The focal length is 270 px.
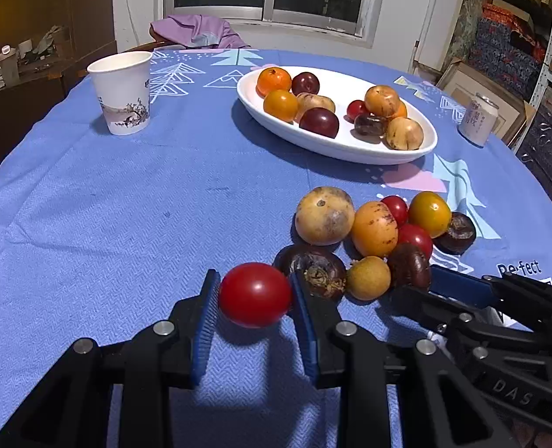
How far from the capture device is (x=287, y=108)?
0.860 ft

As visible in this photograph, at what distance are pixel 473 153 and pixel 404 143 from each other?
0.231 m

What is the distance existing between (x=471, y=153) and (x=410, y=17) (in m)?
1.307

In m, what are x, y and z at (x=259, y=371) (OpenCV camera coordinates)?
(-0.007, 0.079, 0.128)

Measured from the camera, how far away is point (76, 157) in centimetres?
21.3

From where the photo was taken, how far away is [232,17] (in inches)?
44.26

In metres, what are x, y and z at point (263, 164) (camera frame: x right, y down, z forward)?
(-0.011, -0.055, 0.244)

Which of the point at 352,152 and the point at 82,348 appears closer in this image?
the point at 82,348

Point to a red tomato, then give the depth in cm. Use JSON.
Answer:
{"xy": [255, 295], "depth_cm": 10.2}

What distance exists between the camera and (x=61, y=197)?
0.176 metres

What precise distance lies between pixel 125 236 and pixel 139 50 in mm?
1058

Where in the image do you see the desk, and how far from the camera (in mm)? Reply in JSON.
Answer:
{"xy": [104, 229], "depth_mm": 169}

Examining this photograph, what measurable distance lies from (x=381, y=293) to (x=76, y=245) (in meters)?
0.209

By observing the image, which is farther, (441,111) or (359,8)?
(359,8)

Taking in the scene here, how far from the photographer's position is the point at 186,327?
80 mm

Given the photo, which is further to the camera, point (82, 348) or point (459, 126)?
point (459, 126)

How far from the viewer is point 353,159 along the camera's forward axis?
0.777 ft

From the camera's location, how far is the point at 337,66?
1.719 ft

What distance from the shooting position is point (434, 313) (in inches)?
4.62
